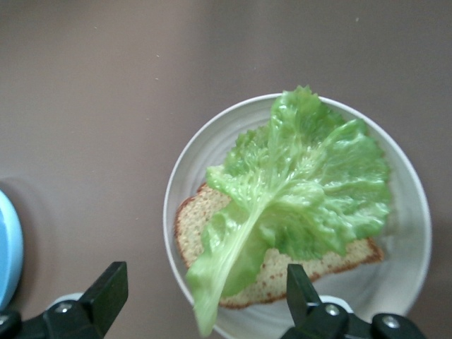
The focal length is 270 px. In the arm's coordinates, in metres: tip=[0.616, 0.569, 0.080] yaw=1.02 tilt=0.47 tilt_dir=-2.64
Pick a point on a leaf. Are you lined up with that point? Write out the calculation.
Leaf: pixel (304, 191)
Going straight down, the gripper lands at: (222, 263)
Offset right in the picture ≈ 0.051 m
Offset up in the picture ≈ 0.047 m
Picture right, in the arm's axes = (cos(yaw), sin(yaw)) = (cos(1.02), sin(1.02)) = (0.523, 0.852)
Picture up, in the arm's axes = (-sin(yaw), cos(yaw)) = (-0.852, 0.523)
Move = offset right × picture right + offset up × picture up = 0.051 × (0.523, 0.852) + 0.047 × (-0.852, 0.523) = (-0.013, 0.068) m
Goal = tip + move = (0.616, 0.569) + (-0.013, 0.068) = (0.603, 0.637) m
Length of the move = √((-0.013)² + 0.068²) = 0.069 m
Lined up (within 0.02 m)? 0.069 ≥ 0.02, so no
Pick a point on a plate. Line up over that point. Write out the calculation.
Plate: pixel (416, 205)
Going straight down, the gripper lands at: (222, 263)
Offset right in the picture ≈ 0.119 m
Offset up in the picture ≈ 0.037 m
Picture right, in the arm's axes = (cos(yaw), sin(yaw)) = (cos(1.02), sin(1.02)) = (0.523, 0.852)
Picture up, in the arm's axes = (-sin(yaw), cos(yaw)) = (-0.852, 0.523)
Move = offset right × picture right + offset up × picture up = 0.119 × (0.523, 0.852) + 0.037 × (-0.852, 0.523) = (0.031, 0.121) m
Goal = tip + move = (0.616, 0.569) + (0.031, 0.121) = (0.647, 0.690) m
Length of the move = √(0.031² + 0.121²) = 0.125 m
Lined up already (within 0.02 m)? 0.125 ≥ 0.02, so no
